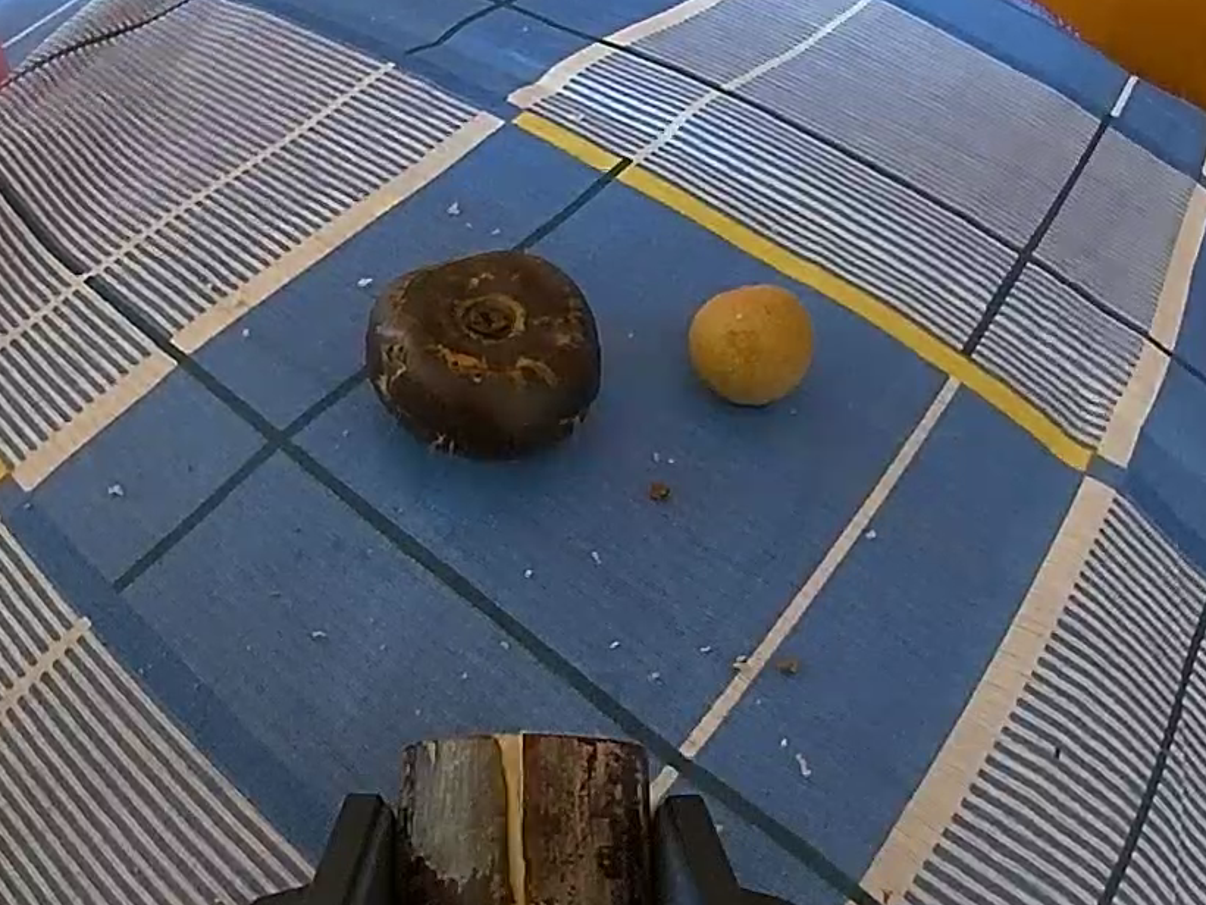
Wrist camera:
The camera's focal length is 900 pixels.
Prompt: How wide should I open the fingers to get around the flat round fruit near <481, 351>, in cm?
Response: 4.3

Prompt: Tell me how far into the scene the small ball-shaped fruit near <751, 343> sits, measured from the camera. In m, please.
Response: 0.165

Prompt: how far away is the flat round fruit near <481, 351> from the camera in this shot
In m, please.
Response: 0.153

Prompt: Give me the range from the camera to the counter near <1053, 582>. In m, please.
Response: 0.157

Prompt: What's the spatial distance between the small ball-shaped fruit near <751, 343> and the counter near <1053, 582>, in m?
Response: 0.077

